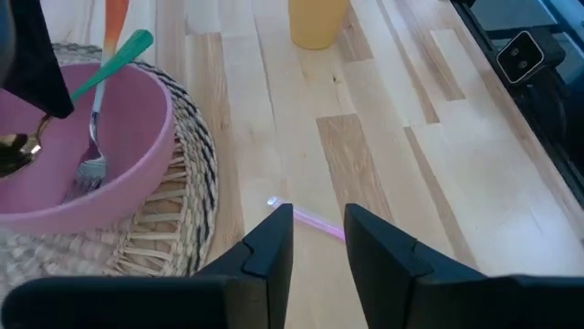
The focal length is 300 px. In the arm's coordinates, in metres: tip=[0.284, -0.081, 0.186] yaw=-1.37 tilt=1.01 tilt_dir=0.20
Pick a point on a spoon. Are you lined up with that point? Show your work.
Spoon: at (21, 146)
Spot straight below the gripper: (308, 312)
Gap right in the image ≈ -0.189 m
Gap up in the image ≈ 0.075 m
Image right, in the arm's axes = (cos(yaw), sin(yaw)) = (cos(-1.37), sin(-1.37)) = (0.199, -0.980)
Image up, in the arm's axes = (-sin(yaw), cos(yaw)) = (0.980, 0.199)
Move = gap right × image right + gap up × image up = -0.189 × (0.199, -0.980) + 0.075 × (0.980, 0.199) = (0.036, 0.200) m
Target = tip + move = (0.284, -0.081) + (0.036, 0.200) = (0.320, 0.119) m
Distance to move = √(0.036² + 0.200²) = 0.203 m
Lined up (within 0.02 m)? 0.203 ≥ 0.02, so no
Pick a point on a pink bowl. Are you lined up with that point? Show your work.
Pink bowl: at (137, 127)
Spot straight below the gripper: (308, 312)
Gap right in the image ≈ -0.145 m
Gap up in the image ≈ 0.130 m
Image right, in the arm's axes = (cos(yaw), sin(yaw)) = (cos(-1.37), sin(-1.37)) = (0.199, -0.980)
Image up, in the arm's axes = (-sin(yaw), cos(yaw)) = (0.980, 0.199)
Move = gap right × image right + gap up × image up = -0.145 × (0.199, -0.980) + 0.130 × (0.980, 0.199) = (0.099, 0.168) m
Target = tip + move = (0.284, -0.081) + (0.099, 0.168) = (0.383, 0.087) m
Distance to move = √(0.099² + 0.168²) = 0.195 m
Lined up (within 0.02 m)? 0.195 ≥ 0.02, so no
